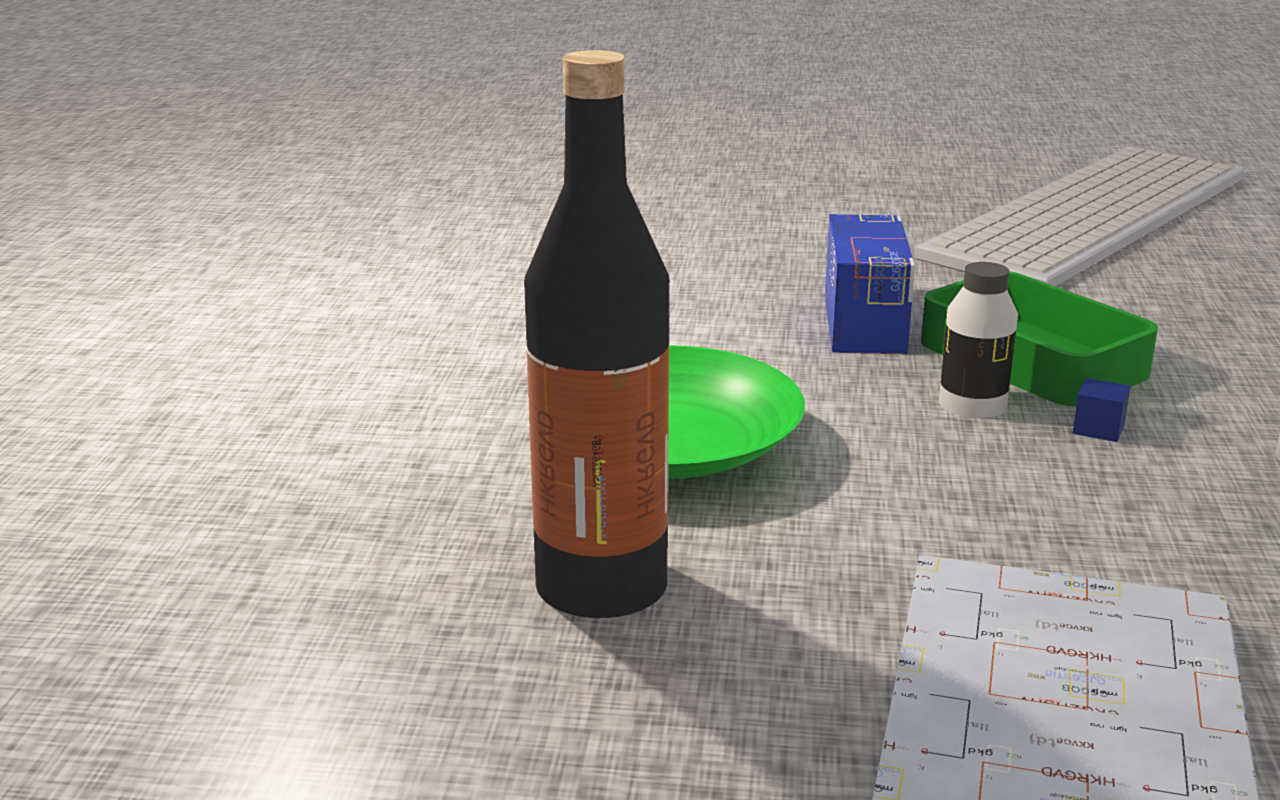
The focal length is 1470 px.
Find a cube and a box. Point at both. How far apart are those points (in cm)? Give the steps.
Cube: pixel (1101, 409), depth ~ 99.9 cm
Box: pixel (868, 284), depth ~ 111.5 cm
Offset across the image ~ 16.9 cm
Depth offset = 111.5 - 99.9 = 11.6 cm
Total distance = sqrt(offset across the image**2 + depth offset**2) = sqrt(16.9**2 + 11.6**2) = 20.5 cm
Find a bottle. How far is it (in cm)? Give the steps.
Location: (979, 344)
Edge pixels: (971, 417), (987, 262)
Size in pixels = sqrt((987 - 971)**2 + (417 - 262)**2) = 156 px
Actual size ~ 11.0 cm
Distance from the camera = focal length * actual size / size in pixels = 1470 * 11.0 / 156 = 103.7 cm
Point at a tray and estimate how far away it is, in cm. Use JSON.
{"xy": [1063, 331], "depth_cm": 116.0}
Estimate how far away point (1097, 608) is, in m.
0.790
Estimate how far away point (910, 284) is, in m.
1.113
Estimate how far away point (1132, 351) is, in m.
1.069
